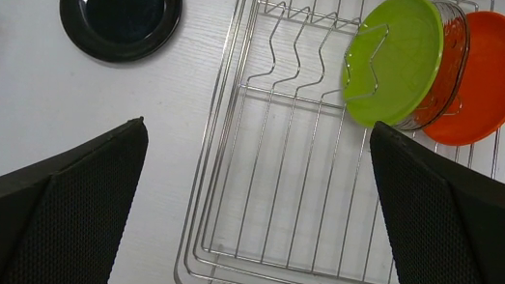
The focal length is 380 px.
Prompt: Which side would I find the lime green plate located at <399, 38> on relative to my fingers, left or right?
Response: Right.

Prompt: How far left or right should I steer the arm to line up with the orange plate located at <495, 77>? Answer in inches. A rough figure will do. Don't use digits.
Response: Nine inches to the right.

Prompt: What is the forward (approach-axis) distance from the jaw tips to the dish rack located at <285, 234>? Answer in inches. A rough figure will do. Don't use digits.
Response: Three inches.

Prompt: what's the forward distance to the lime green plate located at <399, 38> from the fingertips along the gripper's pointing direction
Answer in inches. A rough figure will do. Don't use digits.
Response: Eight inches.

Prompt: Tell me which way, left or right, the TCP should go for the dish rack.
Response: Right.

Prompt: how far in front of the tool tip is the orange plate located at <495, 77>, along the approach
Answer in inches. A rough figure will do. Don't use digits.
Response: Seven inches.

